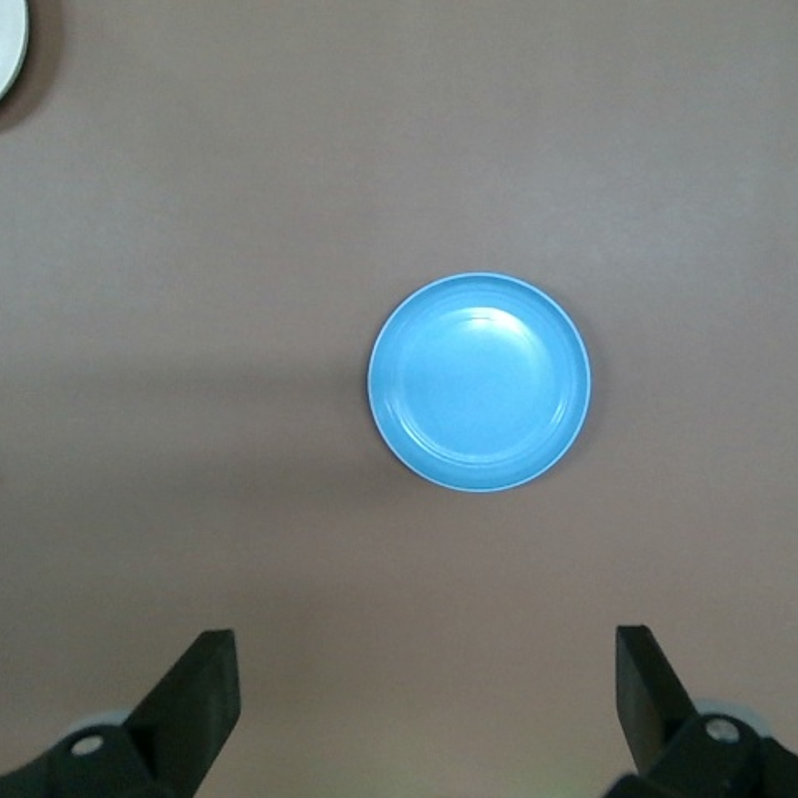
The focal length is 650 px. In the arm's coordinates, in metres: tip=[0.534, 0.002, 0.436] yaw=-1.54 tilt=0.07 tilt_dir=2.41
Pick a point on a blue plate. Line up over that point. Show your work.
Blue plate: pixel (479, 383)
Where the gripper would land: (475, 390)
Error right in the image ≈ 0.004 m
Error up in the image ≈ 0.007 m
Image right, in the arm's axes = (cos(yaw), sin(yaw)) = (cos(-1.54), sin(-1.54)) = (0.031, -1.000)
Image up, in the arm's axes = (-sin(yaw), cos(yaw)) = (1.000, 0.031)
Move = error right × image right + error up × image up = 0.004 × (0.031, -1.000) + 0.007 × (1.000, 0.031) = (0.007, -0.004) m
New position = tip + move = (0.534, 0.002) + (0.007, -0.004) = (0.541, -0.002) m
Distance to move = √(0.007² + (-0.004)²) = 0.008 m
Lined up already (within 0.02 m)? 0.008 < 0.02, so yes
